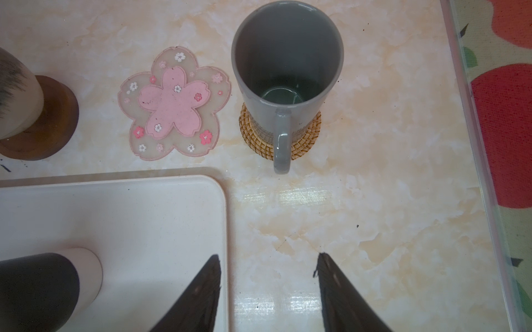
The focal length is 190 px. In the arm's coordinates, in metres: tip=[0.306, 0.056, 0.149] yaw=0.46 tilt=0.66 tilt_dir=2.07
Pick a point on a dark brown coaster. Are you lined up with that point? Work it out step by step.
Dark brown coaster: at (54, 129)
Going straight down, the gripper lands at: (269, 225)
Gap right in the image ≈ -0.278 m
Gap up in the image ≈ 0.114 m
Image right, in the arm's axes = (cos(yaw), sin(yaw)) = (cos(0.46), sin(0.46)) = (0.896, 0.444)
Image up, in the arm's axes = (-sin(yaw), cos(yaw)) = (-0.444, 0.896)
Move = gap right * image right + gap up * image up = -0.278 * (0.896, 0.444) + 0.114 * (-0.444, 0.896) = (-0.300, -0.021) m
Target = tip + move = (0.306, 0.056) + (-0.300, -0.021) = (0.006, 0.035) m
Distance to move = sqrt((-0.300)^2 + (-0.021)^2) = 0.301 m
Lined up (within 0.02 m)? 0.301 >= 0.02, so no
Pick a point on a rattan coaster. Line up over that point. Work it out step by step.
Rattan coaster: at (305, 144)
Going straight down, the gripper lands at: (269, 225)
Gap right in the image ≈ 0.046 m
Gap up in the image ≈ 0.092 m
Image right, in the arm's axes = (cos(yaw), sin(yaw)) = (cos(0.46), sin(0.46)) = (0.896, 0.444)
Image up, in the arm's axes = (-sin(yaw), cos(yaw)) = (-0.444, 0.896)
Move = gap right * image right + gap up * image up = 0.046 * (0.896, 0.444) + 0.092 * (-0.444, 0.896) = (0.000, 0.103) m
Target = tip + move = (0.306, 0.056) + (0.000, 0.103) = (0.306, 0.159) m
Distance to move = sqrt(0.000^2 + 0.103^2) = 0.103 m
Lined up before the move (within 0.02 m)? 0.103 >= 0.02, so no
